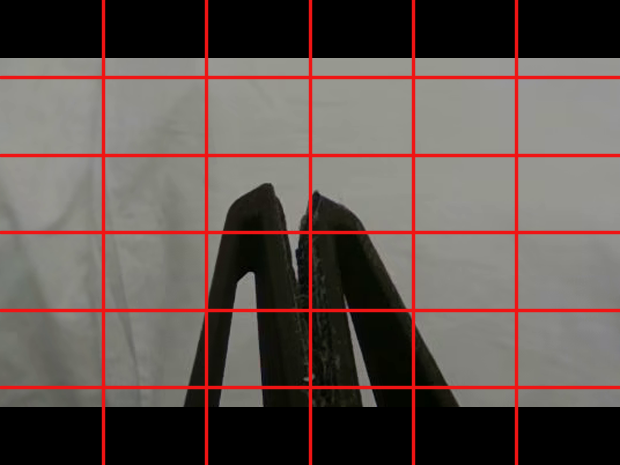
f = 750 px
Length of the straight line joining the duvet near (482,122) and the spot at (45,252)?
About 24.9cm
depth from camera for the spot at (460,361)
About 39.7cm
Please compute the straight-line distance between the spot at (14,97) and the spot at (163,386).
About 18.3cm
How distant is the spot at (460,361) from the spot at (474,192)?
About 8.9cm
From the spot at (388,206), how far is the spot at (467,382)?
About 10.1cm
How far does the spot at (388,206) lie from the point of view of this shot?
About 39.8cm
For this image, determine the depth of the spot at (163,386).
About 40.0cm
